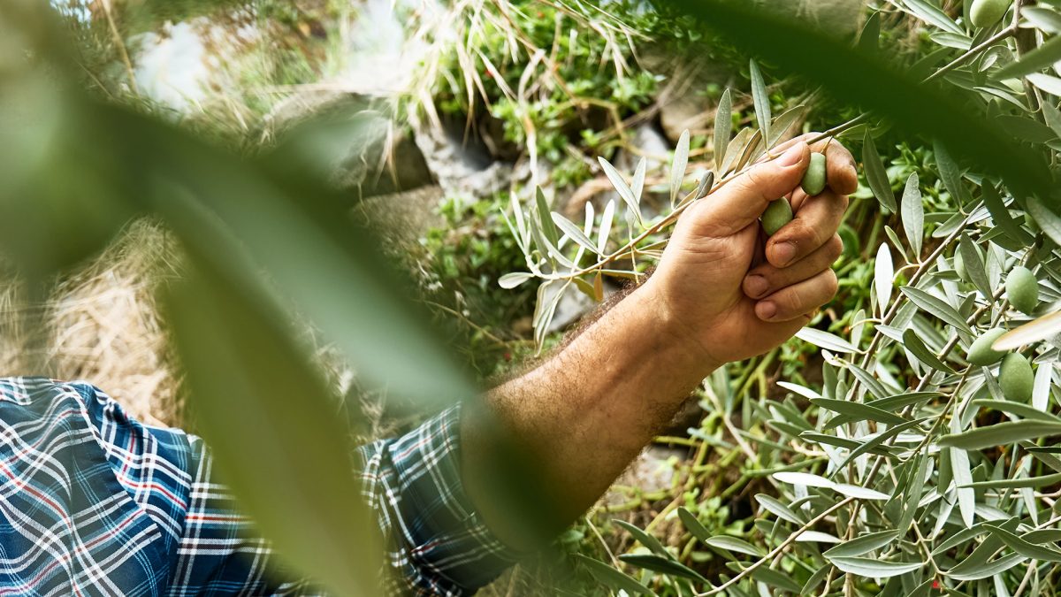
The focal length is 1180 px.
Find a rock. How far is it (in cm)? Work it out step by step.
Pixel: (350, 143)
Opposite edges: (274, 110), (433, 179)
Size in pixels = √((433 − 274)² + (179 − 110)²) = 173 px
Real size ≈ 24.0 cm
Distance from the camera = focal length × real size ÷ size in pixels = 1180 × 24.0 ÷ 173 = 163.7 cm
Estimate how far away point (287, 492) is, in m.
1.499
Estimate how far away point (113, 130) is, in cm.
153.3
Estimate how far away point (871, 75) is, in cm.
145.5
